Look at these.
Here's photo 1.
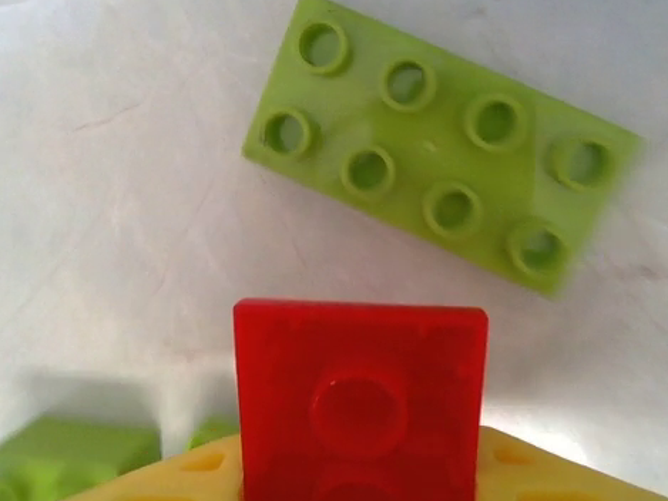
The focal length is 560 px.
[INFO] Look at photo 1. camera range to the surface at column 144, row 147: 117 mm
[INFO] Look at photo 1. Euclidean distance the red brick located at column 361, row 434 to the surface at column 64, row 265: 89 mm
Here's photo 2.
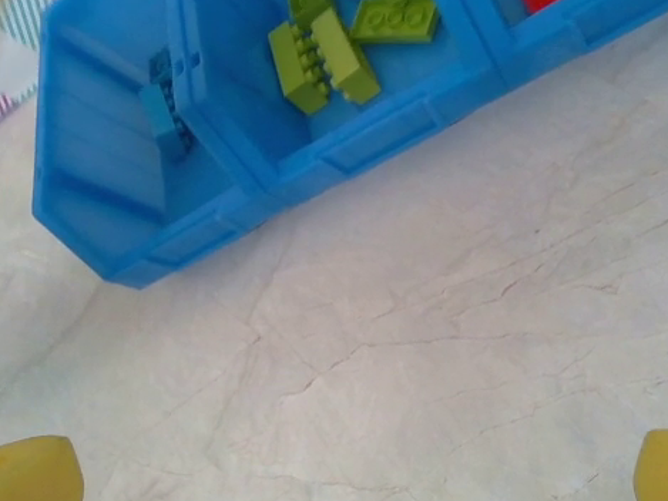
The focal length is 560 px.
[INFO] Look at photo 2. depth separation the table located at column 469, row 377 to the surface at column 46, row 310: 236 mm
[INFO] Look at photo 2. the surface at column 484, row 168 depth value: 334 mm
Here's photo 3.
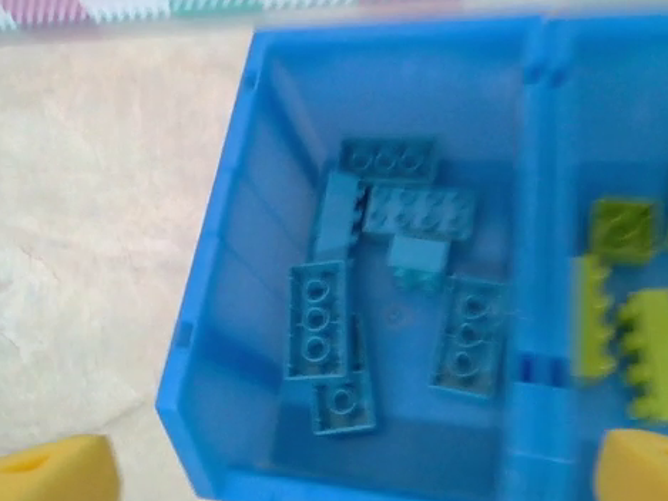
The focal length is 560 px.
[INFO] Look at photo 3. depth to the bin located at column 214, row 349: 258 mm
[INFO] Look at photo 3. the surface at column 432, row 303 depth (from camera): 332 mm
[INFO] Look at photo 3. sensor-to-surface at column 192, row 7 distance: 508 mm
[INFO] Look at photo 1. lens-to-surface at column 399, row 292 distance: 113 mm
